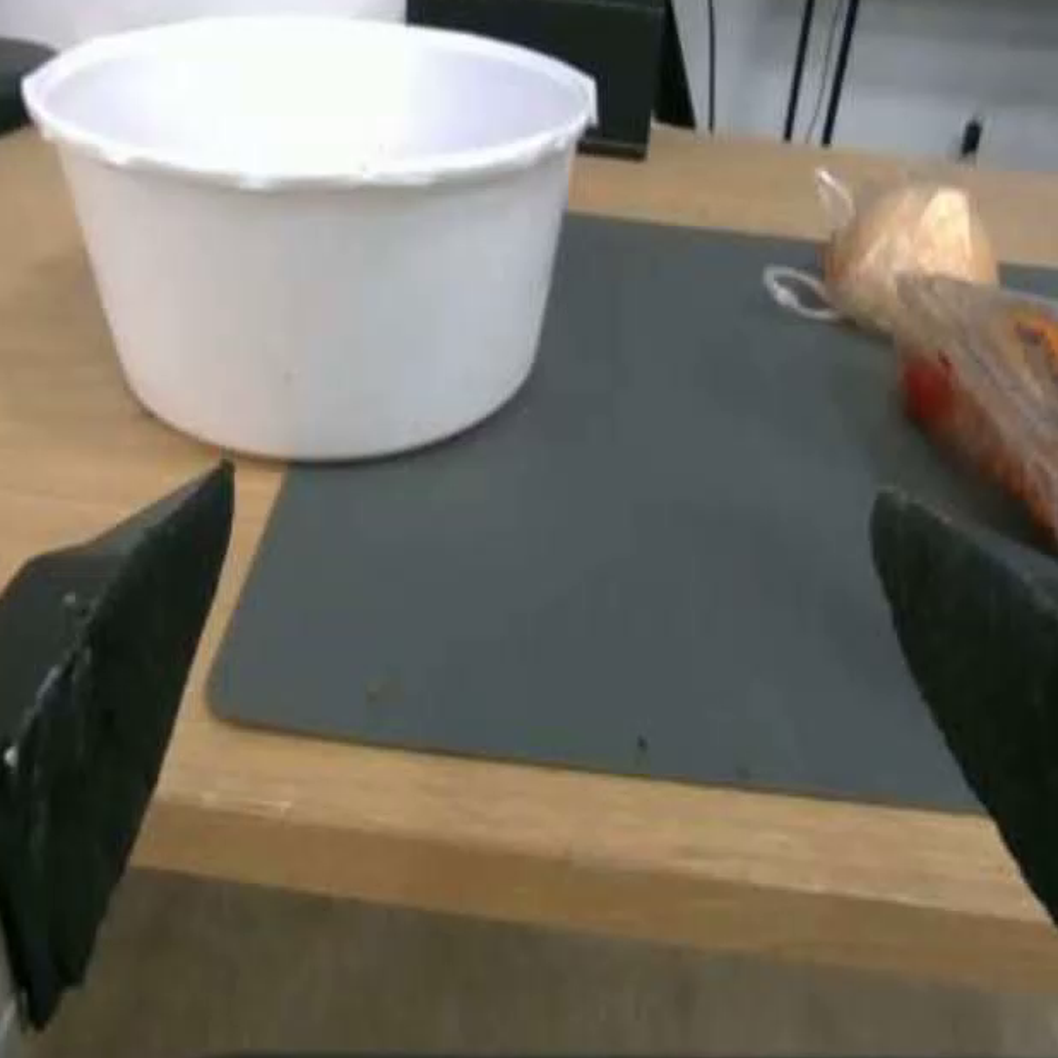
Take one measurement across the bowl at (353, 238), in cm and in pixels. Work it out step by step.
Actual size ≈ 17.8 cm
Endpoints: (83, 238), (558, 238)
Apparent size = 558 − 83 = 475 px
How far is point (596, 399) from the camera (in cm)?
37.4
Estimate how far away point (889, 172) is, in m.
0.721
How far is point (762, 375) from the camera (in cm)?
40.5
